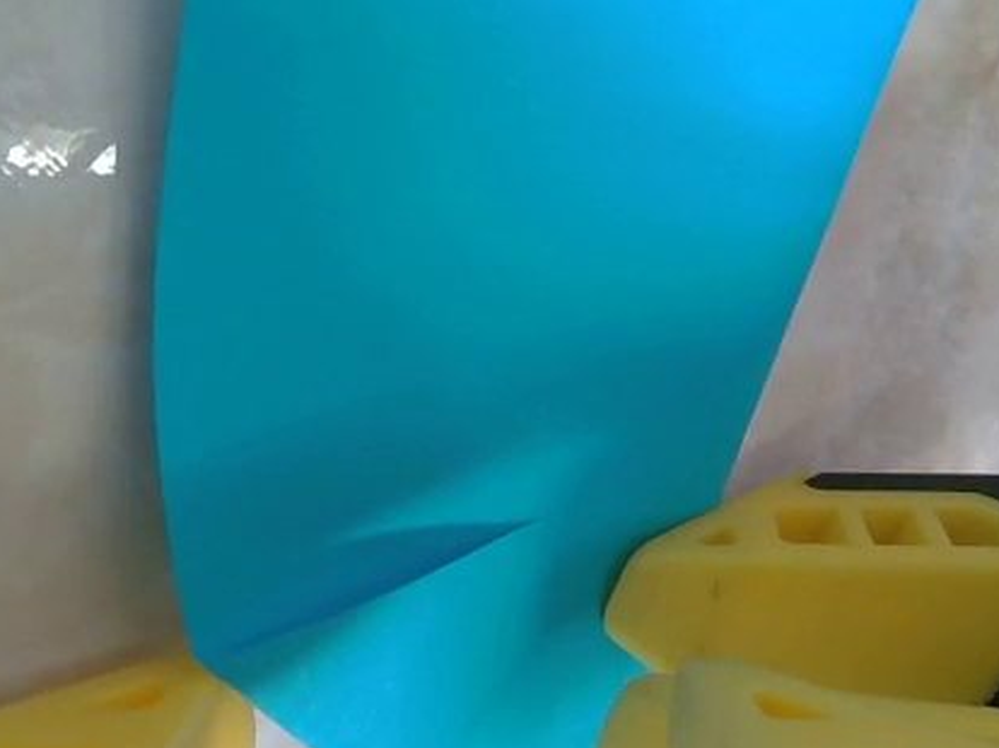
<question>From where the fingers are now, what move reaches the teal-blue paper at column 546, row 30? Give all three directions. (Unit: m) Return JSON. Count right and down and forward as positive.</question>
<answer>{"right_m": 0.008, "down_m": -0.058, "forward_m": 0.035}</answer>
